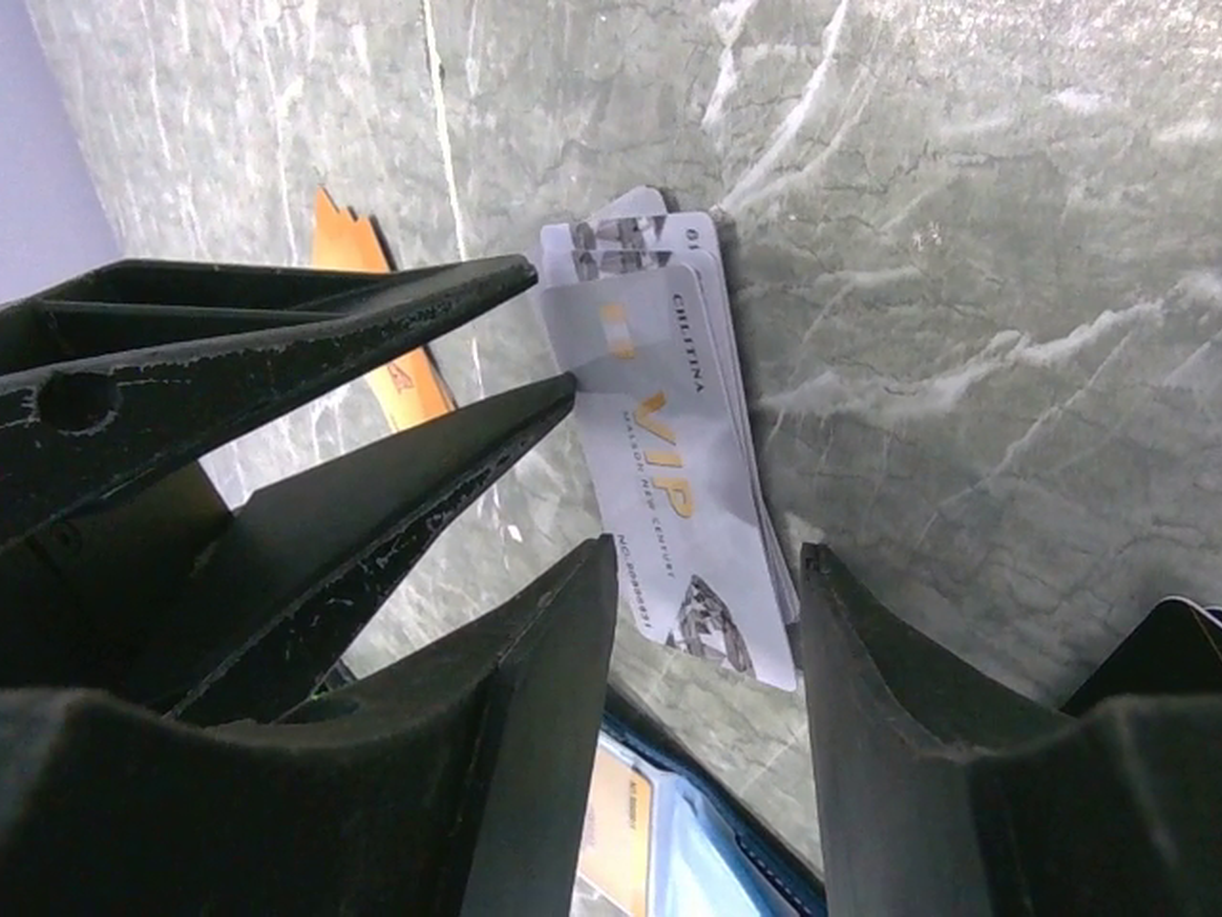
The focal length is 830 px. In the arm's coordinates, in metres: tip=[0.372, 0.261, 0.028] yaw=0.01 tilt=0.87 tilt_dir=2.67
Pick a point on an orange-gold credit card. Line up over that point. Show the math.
Orange-gold credit card: pixel (348, 249)
Spot straight below the gripper: (756, 530)
Error right in the image ≈ -0.177 m
Error up in the image ≈ 0.021 m
Image right, in the arm's axes = (cos(yaw), sin(yaw)) = (cos(0.01), sin(0.01)) = (1.000, 0.010)
Image up, in the arm's axes = (-sin(yaw), cos(yaw)) = (-0.010, 1.000)
Move = error right × image right + error up × image up = -0.177 × (1.000, 0.010) + 0.021 × (-0.010, 1.000) = (-0.177, 0.019) m
New position = tip + move = (0.372, 0.261) + (-0.177, 0.019) = (0.195, 0.280) m
Distance to move = √((-0.177)² + 0.019²) = 0.178 m
Lined up before moving (within 0.02 m)? 0.178 ≥ 0.02, so no
